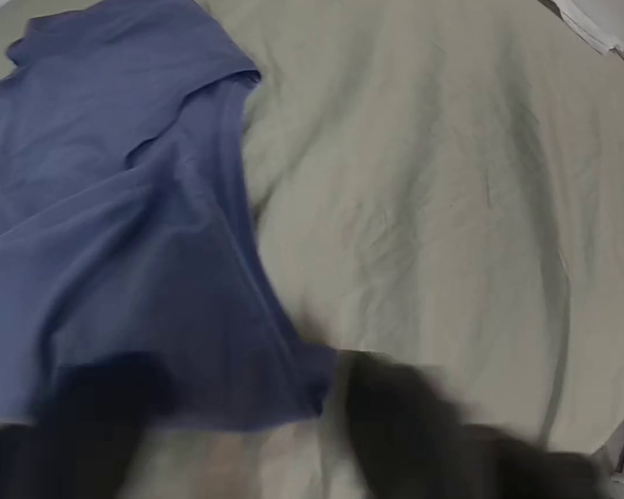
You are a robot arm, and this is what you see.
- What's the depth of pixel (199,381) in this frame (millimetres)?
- The range from the camera to pixel (199,381) is 151 millimetres.
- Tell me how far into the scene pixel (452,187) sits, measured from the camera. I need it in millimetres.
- The depth of pixel (452,187) is 163 millimetres.
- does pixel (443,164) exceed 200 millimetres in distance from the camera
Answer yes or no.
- No
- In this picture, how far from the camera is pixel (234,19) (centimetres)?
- From the viewpoint of this photo, pixel (234,19) is 22.7 centimetres away.
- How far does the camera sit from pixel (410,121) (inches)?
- The distance from the camera to pixel (410,121) is 7.0 inches.
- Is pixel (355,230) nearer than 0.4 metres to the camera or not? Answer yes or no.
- Yes
